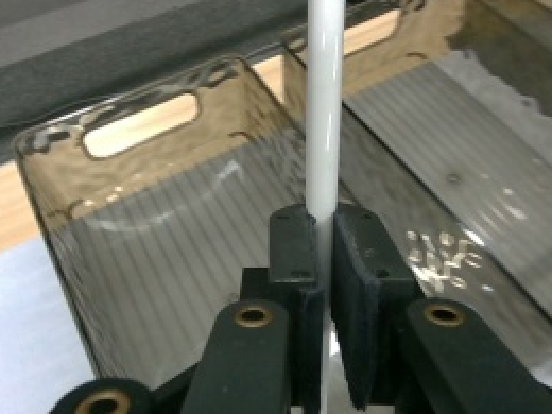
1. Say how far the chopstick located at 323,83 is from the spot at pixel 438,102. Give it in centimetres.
32.5 cm
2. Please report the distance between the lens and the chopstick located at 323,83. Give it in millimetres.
94 mm
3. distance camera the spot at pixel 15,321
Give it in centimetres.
29.3 cm
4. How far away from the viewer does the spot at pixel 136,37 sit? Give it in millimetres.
1488 mm
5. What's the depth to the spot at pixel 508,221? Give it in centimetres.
32.3 cm
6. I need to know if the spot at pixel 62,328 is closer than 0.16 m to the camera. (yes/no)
No
